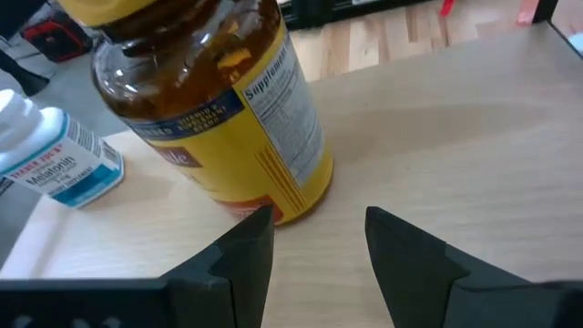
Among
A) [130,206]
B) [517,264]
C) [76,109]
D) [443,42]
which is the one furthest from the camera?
[76,109]

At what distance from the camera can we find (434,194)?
14.6cm

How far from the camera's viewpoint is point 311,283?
141mm

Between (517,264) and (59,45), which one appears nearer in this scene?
(517,264)

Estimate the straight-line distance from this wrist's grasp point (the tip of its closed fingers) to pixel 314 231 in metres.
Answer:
0.05

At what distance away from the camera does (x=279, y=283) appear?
14.6 centimetres

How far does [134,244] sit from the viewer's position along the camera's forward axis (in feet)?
0.61

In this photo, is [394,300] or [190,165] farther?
[190,165]

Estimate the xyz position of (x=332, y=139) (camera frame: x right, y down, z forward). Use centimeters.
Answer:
(2.4, -1.7, 18.4)

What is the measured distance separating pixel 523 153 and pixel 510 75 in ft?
0.18

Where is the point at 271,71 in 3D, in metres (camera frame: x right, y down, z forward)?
(-0.008, -0.034, 0.106)

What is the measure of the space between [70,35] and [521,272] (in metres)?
3.89

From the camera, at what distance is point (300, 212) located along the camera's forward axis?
6.20 inches

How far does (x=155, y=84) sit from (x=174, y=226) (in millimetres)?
115

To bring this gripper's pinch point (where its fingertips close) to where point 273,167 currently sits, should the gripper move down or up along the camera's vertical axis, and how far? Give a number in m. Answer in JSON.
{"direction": "up", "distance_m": 0.019}

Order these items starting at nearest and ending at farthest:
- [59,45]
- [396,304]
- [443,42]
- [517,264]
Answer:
[396,304]
[517,264]
[443,42]
[59,45]

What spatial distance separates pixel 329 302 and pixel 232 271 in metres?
0.09

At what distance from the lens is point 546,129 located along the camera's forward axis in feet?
0.48

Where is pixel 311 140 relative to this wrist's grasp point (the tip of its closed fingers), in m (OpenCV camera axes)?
(-0.002, -0.031, 0.031)

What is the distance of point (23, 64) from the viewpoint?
3.38 m

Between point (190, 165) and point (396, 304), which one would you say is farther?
point (190, 165)

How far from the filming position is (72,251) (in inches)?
7.91

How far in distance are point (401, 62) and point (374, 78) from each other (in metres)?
0.02

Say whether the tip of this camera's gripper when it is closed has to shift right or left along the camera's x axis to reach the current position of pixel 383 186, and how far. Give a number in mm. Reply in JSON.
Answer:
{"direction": "right", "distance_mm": 38}

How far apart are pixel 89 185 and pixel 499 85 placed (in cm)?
28.2

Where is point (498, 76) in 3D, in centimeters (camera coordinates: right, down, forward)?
(12.0, -5.3, 17.2)

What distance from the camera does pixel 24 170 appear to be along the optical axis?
0.625 feet
